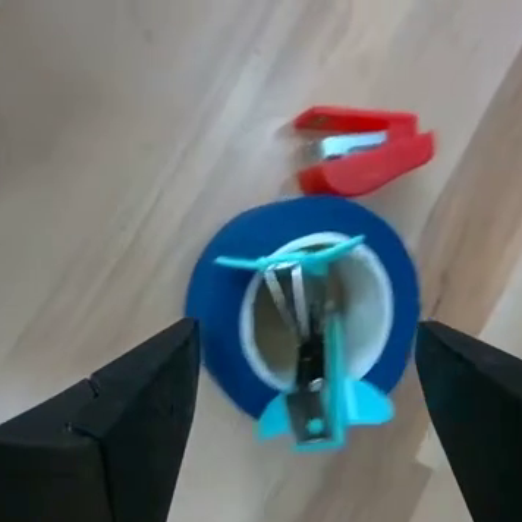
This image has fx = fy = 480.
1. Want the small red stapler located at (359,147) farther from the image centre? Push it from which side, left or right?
Left
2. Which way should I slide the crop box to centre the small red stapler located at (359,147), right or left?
Right
